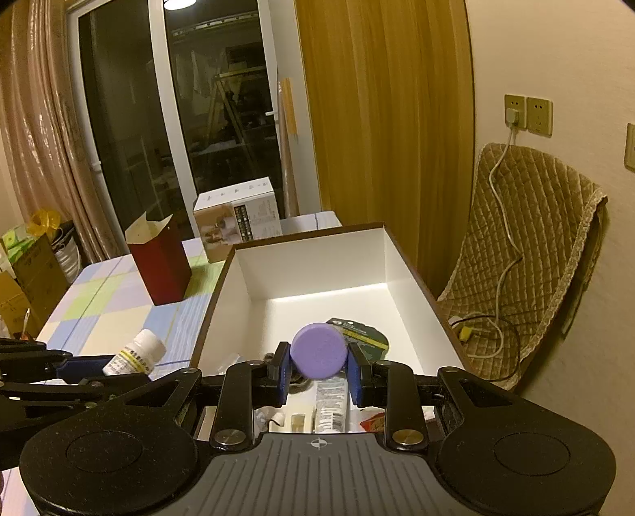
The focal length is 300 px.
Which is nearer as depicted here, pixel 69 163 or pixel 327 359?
pixel 327 359

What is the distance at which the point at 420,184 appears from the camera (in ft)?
2.798

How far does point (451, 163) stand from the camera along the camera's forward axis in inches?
33.01

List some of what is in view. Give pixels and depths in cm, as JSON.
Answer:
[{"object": "white tube", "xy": [331, 402], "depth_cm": 31.1}, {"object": "purple tube", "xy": [318, 355], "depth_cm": 12.5}]

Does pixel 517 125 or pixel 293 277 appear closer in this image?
pixel 293 277

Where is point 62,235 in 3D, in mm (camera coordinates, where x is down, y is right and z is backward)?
(-148, -1380, -1213)

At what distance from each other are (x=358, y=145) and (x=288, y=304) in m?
0.483

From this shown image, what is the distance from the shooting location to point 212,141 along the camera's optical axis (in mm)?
1704

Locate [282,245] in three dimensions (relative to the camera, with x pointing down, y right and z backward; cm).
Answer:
(-1.9, -5.4, -47.2)

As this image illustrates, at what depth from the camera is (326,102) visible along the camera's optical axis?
69.9cm

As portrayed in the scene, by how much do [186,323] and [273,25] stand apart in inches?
57.33

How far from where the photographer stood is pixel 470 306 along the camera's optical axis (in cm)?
82.5

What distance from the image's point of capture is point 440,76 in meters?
0.699

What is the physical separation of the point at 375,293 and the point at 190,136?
161.3 centimetres

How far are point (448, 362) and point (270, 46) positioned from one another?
5.619ft

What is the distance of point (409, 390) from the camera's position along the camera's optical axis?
7.5 centimetres

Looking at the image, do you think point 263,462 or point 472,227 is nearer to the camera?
point 263,462

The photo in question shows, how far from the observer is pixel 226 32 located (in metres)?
1.365
